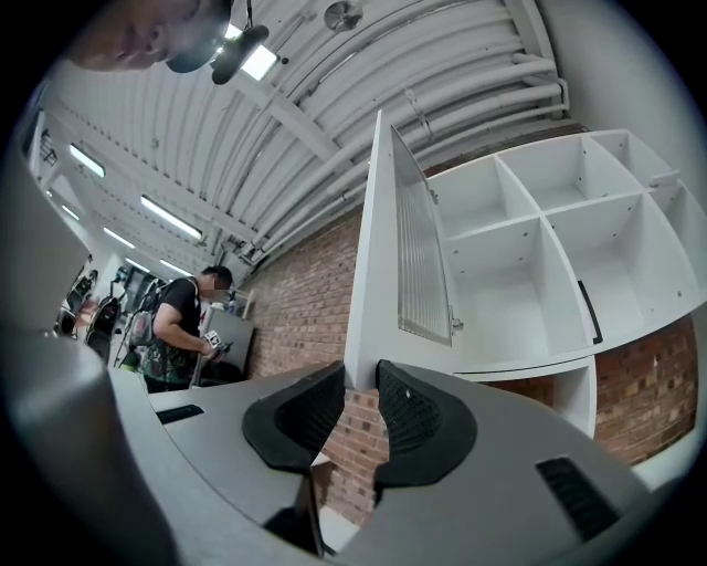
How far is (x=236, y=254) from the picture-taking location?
103.18 inches

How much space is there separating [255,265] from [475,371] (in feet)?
11.878

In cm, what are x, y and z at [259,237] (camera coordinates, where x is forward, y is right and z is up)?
(198.4, -132.7, 58.0)

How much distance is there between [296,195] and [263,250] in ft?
4.013

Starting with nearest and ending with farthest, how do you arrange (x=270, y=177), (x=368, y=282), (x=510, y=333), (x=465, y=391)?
(x=465, y=391), (x=368, y=282), (x=510, y=333), (x=270, y=177)

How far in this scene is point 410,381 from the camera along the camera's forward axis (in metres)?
0.076

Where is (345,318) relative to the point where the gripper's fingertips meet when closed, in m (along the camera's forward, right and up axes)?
(0.874, -0.076, -0.176)

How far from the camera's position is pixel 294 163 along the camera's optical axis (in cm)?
147.6

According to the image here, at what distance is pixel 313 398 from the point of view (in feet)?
0.232

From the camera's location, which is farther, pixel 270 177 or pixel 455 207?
pixel 270 177

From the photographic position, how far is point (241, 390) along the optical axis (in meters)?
0.055

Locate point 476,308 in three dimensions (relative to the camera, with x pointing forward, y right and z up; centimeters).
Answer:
(49.2, 39.7, -9.5)

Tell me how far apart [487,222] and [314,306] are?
1.186m

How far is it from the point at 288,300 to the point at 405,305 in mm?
1605

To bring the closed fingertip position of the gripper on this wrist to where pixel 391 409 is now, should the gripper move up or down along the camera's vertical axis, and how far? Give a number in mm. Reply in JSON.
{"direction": "down", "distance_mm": 25}

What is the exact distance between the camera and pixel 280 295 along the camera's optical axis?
1.767 metres

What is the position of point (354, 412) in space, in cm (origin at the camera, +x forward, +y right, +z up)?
(68.0, -2.4, -63.6)

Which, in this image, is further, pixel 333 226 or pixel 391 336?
pixel 333 226

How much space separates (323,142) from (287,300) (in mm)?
1496

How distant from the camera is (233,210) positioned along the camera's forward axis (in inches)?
83.43

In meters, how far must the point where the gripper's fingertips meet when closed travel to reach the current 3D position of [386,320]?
0.043

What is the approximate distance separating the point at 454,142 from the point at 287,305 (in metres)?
1.911

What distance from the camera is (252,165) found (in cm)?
148.4

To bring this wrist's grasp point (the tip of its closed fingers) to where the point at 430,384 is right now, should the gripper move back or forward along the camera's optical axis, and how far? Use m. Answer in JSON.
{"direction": "back", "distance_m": 0.035}

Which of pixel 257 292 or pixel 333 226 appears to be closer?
pixel 333 226

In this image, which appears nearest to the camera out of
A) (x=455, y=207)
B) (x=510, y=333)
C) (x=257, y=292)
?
(x=510, y=333)

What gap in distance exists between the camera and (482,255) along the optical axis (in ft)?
1.419
